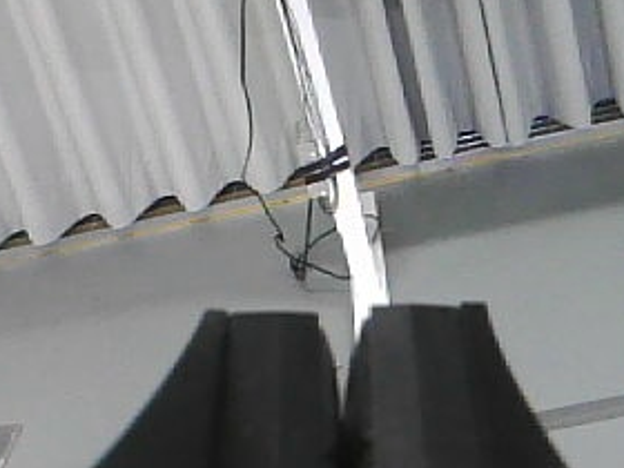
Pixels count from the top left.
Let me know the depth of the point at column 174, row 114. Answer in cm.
217.6 cm.
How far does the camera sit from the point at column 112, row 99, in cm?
221.6 cm.
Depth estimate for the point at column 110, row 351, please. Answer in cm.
193.9 cm.
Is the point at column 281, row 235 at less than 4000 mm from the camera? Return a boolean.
True
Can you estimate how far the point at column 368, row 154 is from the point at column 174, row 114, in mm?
404 mm.
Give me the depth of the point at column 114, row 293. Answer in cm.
211.3 cm.
